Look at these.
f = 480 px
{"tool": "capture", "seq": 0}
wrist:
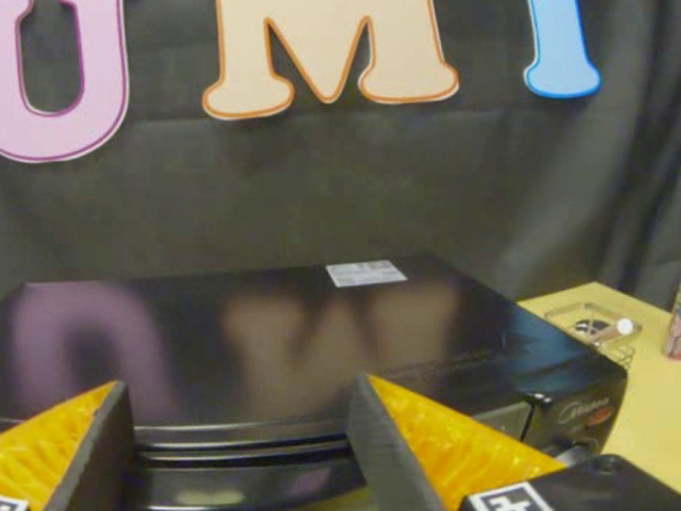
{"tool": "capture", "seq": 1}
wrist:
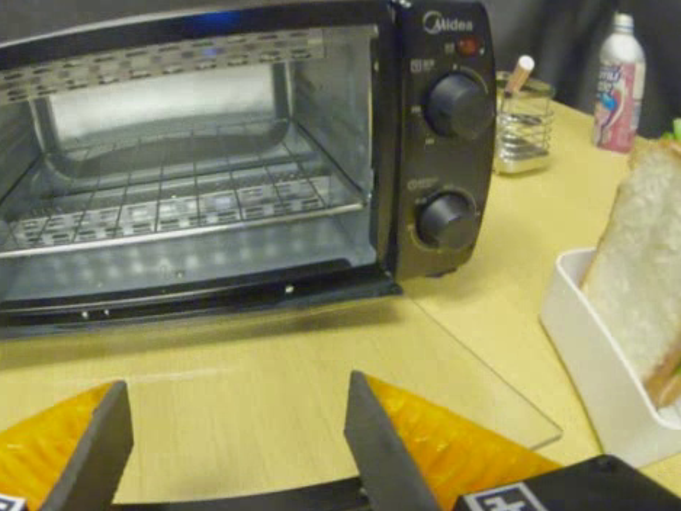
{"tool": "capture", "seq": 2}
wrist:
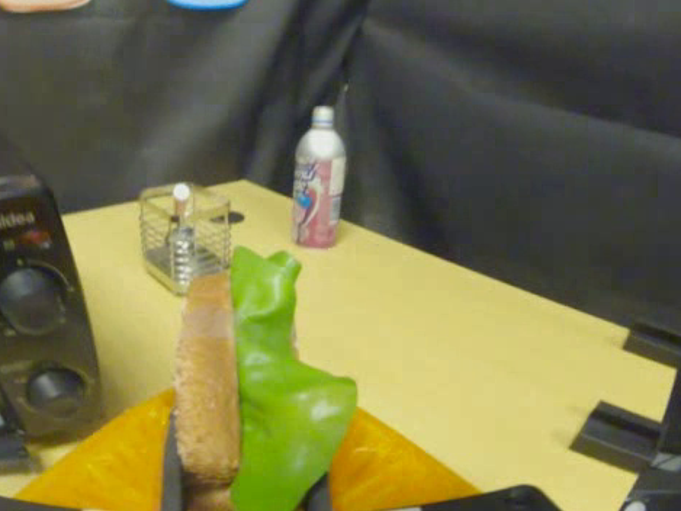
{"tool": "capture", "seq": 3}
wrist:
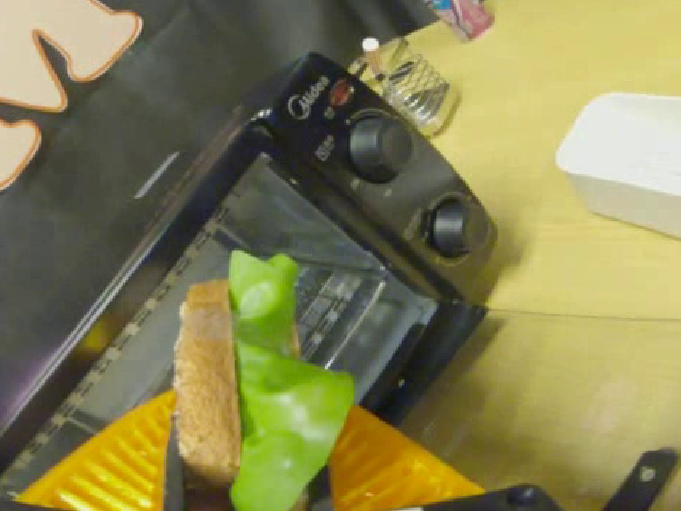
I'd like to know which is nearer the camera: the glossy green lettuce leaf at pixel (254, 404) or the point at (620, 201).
The glossy green lettuce leaf at pixel (254, 404).

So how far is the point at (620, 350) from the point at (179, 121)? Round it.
63 cm.

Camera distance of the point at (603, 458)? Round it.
17 cm.

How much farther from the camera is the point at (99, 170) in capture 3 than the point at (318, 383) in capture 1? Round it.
34 cm.

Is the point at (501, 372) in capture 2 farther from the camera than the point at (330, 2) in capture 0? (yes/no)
No.

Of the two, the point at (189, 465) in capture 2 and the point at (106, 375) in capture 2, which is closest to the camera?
The point at (189, 465) in capture 2.

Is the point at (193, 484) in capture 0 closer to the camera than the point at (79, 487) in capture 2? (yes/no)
No.

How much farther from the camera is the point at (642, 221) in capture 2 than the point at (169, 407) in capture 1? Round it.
47 cm.

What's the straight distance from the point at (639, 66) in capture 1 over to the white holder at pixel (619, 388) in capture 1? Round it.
49 cm.

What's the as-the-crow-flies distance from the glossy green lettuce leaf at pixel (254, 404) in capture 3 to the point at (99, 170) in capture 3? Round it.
59 cm.

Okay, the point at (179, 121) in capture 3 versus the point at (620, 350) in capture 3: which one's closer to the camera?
The point at (620, 350) in capture 3.

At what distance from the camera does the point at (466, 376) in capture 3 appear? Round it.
27 cm.

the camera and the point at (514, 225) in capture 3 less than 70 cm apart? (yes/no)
Yes.

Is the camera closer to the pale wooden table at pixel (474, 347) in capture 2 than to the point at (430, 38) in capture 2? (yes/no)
Yes.

